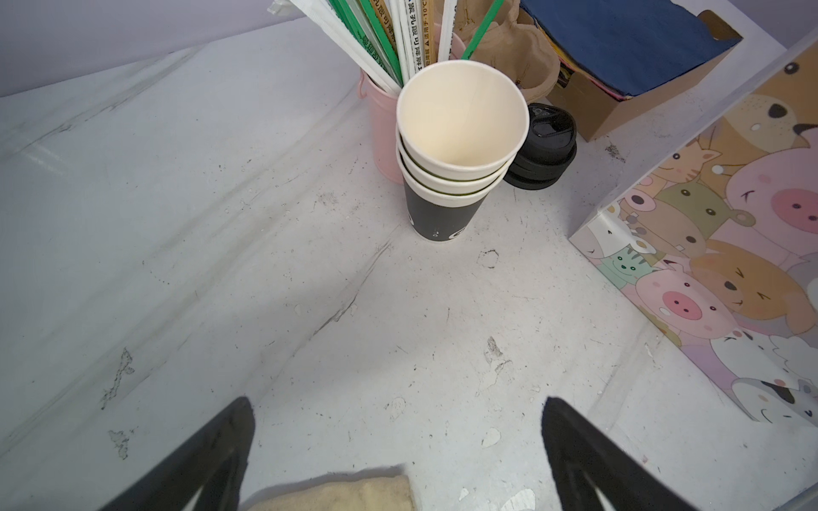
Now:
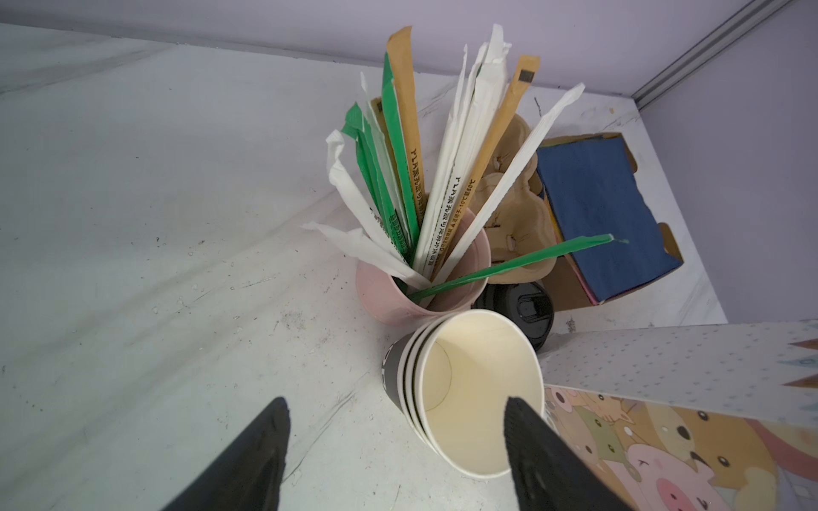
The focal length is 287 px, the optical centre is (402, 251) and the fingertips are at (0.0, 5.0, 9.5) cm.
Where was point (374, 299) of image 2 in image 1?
[389, 159]
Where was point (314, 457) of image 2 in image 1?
[365, 293]
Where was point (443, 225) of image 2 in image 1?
[417, 40]
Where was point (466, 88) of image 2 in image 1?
out of view
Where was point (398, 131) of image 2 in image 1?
out of view
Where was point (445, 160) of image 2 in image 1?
out of view
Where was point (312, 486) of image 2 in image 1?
[368, 315]
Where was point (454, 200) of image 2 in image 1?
[417, 18]
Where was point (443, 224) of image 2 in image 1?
[416, 40]
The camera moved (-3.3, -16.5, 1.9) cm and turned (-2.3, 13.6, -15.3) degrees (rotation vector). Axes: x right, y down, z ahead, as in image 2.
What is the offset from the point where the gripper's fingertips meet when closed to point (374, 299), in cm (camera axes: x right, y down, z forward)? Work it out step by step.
Match in image 1: (389, 159)
Lens distortion: small
Corrected for the turn = (389, 159) rotated by (2.3, -13.6, 15.3) degrees = (347, 134)
Shift in y = 134 - 299 = -165 px
Pixels from centre = 134 - 251 = -117 px
Depth = (focal length * move down - pixels from centre * move ahead) / shift = (287 * (-16.5) - (-117) * 1.9) / (-165) = (-4735.5 - (-222.3)) / (-165) = -4513.2 / (-165) = 27.4 cm
Right of the camera ~ -2.7 cm
Down from the camera ~ 4.3 cm
From the fingertips = (right, down, depth) - fingertips = (-2.7, 4.3, 27.4) - (0.0, 5.0, 9.5) = (-2.7, -0.7, 17.9) cm
Between the fingers? no
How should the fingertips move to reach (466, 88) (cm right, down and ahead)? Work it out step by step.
Match in image 1: out of view, so can't triangulate
Depth ~ 16.4 cm
Right of the camera ~ 3.7 cm
Down from the camera ~ -8.8 cm
From the fingertips = (right, down, depth) - fingertips = (3.7, -8.8, 16.4) - (0.0, 5.0, 9.5) = (3.7, -13.8, 6.9) cm
Between the fingers? no
